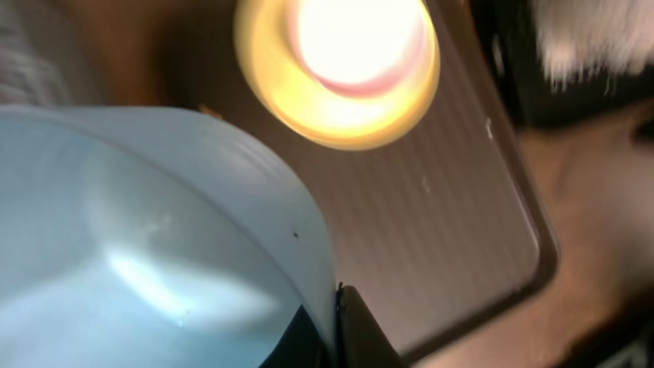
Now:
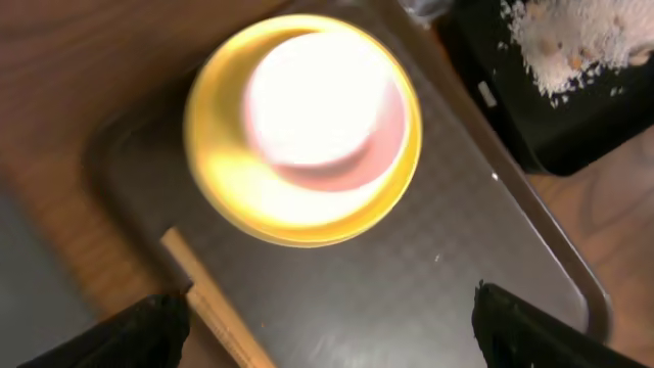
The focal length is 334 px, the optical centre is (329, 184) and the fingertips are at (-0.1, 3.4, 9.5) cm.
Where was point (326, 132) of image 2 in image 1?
[360, 55]
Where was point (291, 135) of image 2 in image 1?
[331, 51]
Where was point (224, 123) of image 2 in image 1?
[276, 34]
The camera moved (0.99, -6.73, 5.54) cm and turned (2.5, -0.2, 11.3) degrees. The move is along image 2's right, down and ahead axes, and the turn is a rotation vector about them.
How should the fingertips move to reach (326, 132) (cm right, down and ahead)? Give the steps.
Match in image 1: (360, 55)
Lens distortion: small
Corrected for the turn = (360, 55) rotated by (-2.5, 0.2, -11.3) degrees = (337, 68)
Parallax in y = 68 − 132 = -64 px
Pixels from centre = 68 − 184 = -116 px
Depth = (focal length × move down − pixels from centre × move ahead) / parallax = (334 × (-6.73) − (-116) × 5.54) / (-64) = (-2247.82 − (-642.64)) / (-64) = -1605.18 / (-64) = 25.1 cm
Right of the camera = (x − centre x) × depth / focal length = (326 − 329) × 25.1 / 334 = -0.2 cm
Down from the camera = (y − centre y) × depth / focal length = (132 − 184) × 25.1 / 334 = -3.9 cm
Offset = (right, down, depth) − fingertips = (-0.2, -3.9, 25.1) − (-0.1, 3.4, 9.5) = (-0.1, -7.3, 15.6) cm
Between the fingers? no
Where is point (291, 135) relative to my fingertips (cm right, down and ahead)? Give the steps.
Match in image 1: (331, 51)
Lens distortion: small
Corrected for the turn = (331, 51) rotated by (-2.5, 0.2, -11.3) degrees = (308, 70)
Parallax in y = 70 − 135 = -65 px
Pixels from centre = 70 − 184 = -114 px
Depth = (focal length × move down − pixels from centre × move ahead) / parallax = (334 × (-6.73) − (-114) × 5.54) / (-65) = (-2247.82 − (-631.56)) / (-65) = -1616.26 / (-65) = 24.9 cm
Right of the camera = (x − centre x) × depth / focal length = (291 − 329) × 24.9 / 334 = -2.8 cm
Down from the camera = (y − centre y) × depth / focal length = (135 − 184) × 24.9 / 334 = -3.7 cm
Offset = (right, down, depth) − fingertips = (-2.8, -3.7, 24.9) − (-0.1, 3.4, 9.5) = (-2.7, -7.1, 15.4) cm
Between the fingers? no
